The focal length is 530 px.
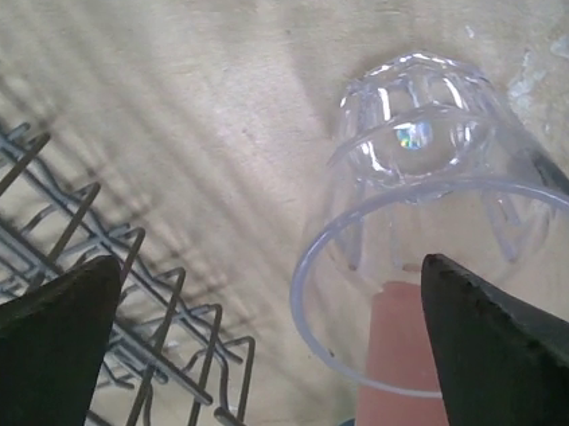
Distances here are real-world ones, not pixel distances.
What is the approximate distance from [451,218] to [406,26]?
0.298ft

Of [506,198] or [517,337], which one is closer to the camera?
[517,337]

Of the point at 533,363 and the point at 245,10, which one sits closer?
the point at 533,363

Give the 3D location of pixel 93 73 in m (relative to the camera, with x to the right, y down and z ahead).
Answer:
(-0.074, -0.054, 0.199)

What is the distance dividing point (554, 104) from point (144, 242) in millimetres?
189

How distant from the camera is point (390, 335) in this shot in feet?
0.74

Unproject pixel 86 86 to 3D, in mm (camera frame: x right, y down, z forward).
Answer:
(-77, -50, 203)

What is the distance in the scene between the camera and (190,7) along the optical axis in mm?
179

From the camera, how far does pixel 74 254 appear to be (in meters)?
0.26

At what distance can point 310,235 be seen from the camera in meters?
0.23

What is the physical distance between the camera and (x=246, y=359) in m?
0.30

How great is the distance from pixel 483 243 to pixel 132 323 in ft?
0.62

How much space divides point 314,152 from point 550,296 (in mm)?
141

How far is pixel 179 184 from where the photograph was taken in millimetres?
232

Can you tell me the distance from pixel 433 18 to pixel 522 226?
0.346 ft

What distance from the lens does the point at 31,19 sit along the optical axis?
187mm

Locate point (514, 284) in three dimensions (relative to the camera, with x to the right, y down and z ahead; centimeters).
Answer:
(11.1, 3.4, 25.0)

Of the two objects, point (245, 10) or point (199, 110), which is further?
point (199, 110)

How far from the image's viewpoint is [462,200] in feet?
0.73

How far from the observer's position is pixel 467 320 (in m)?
0.11

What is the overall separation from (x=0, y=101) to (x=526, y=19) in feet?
0.67

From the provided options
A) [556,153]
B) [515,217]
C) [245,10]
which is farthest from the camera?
[515,217]

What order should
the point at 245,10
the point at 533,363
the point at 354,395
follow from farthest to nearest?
the point at 354,395 > the point at 245,10 > the point at 533,363
